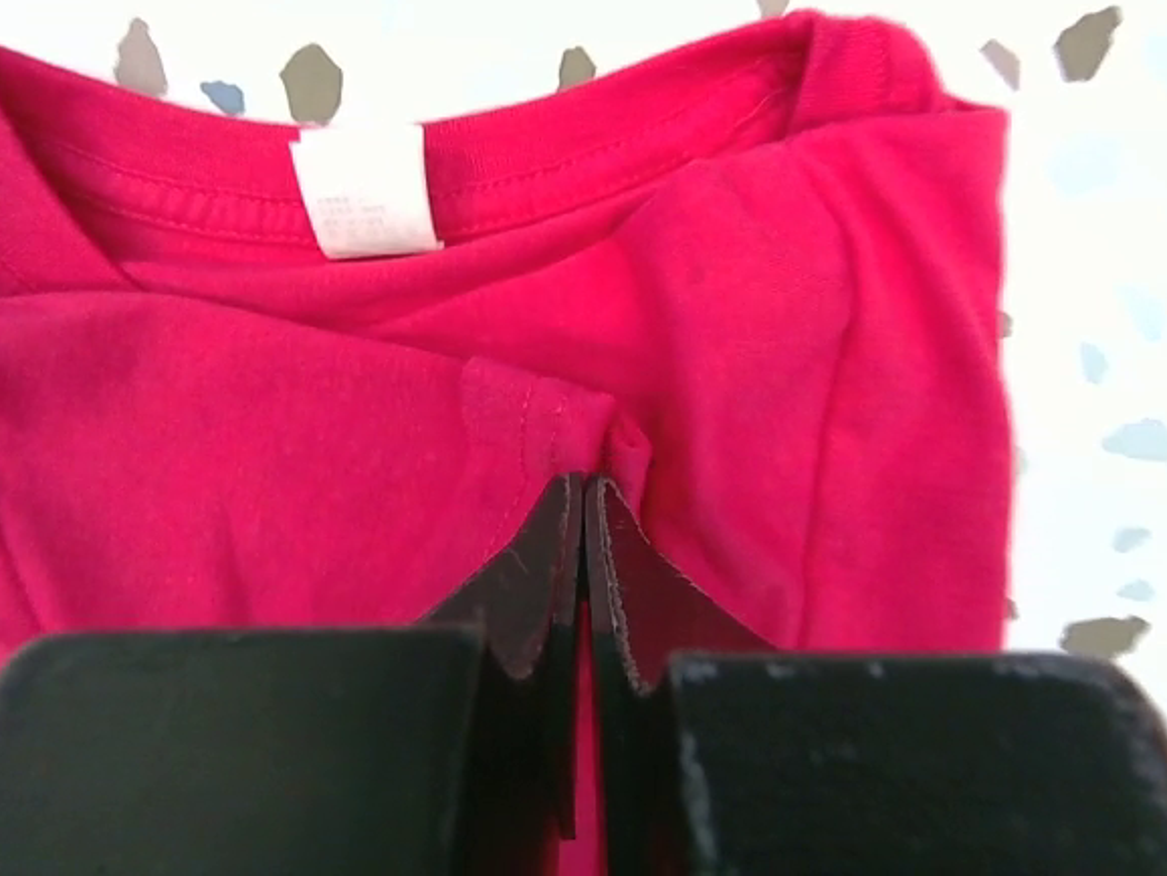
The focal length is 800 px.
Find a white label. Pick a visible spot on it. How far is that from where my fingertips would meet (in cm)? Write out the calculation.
Where the fingertips would meet: at (584, 499), depth ≈ 14.9 cm
White label: at (362, 180), depth ≈ 16.0 cm
Ahead = object depth − fingertip depth = 16.0 − 14.9 = 1.1 cm
Right of the fingertips ≈ -4.5 cm
Down from the fingertips ≈ -6.3 cm
Straight-line distance = √(ahead² + right² + down²) = √(1.1² + (-4.5)² + (-6.3)²) = 7.8 cm
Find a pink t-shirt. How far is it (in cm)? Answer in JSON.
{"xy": [711, 281], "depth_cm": 15.1}
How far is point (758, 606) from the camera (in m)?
0.16
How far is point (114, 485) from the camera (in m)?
0.16
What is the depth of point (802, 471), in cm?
16.3
